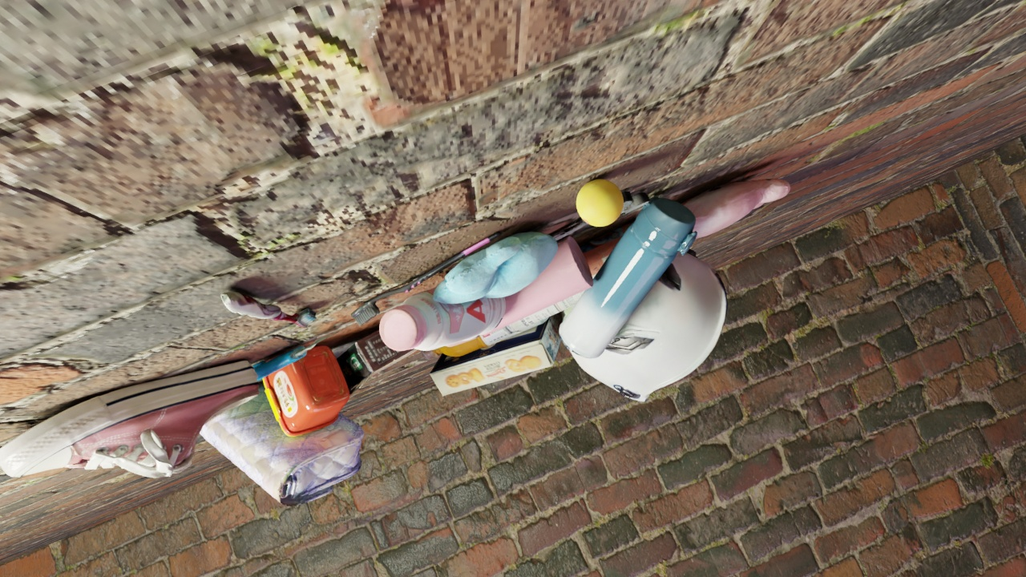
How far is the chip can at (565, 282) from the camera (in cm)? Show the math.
Edges: (502, 334), (616, 238)
Actual size across the view ≈ 18.9 cm
Apparent size = √((616 - 502)² + (334 - 238)²) = 149 px
Focal length ≈ 740 px
Distance = focal length × actual size / apparent size = 740 × 18.9 / 149 = 93.9 cm
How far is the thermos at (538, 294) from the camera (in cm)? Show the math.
Edges: (577, 244), (491, 331)
Actual size across the view ≈ 14.5 cm
Apparent size = √((577 - 491)² + (331 - 244)²) = 122 px
Distance = focal length × actual size / apparent size = 740 × 14.5 / 122 = 88.0 cm
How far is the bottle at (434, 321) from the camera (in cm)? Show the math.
Edges: (380, 319), (501, 319)
Actual size across the view ≈ 12.4 cm
Apparent size = 501 - 380 = 121 px
Distance = focal length × actual size / apparent size = 740 × 12.4 / 121 = 75.8 cm
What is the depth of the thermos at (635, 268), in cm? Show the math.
Edges: (682, 205), (574, 353)
Actual size across the view ≈ 21.4 cm
Apparent size = √((682 - 574)² + (353 - 205)²) = 183 px
Distance = focal length × actual size / apparent size = 740 × 21.4 / 183 = 86.5 cm
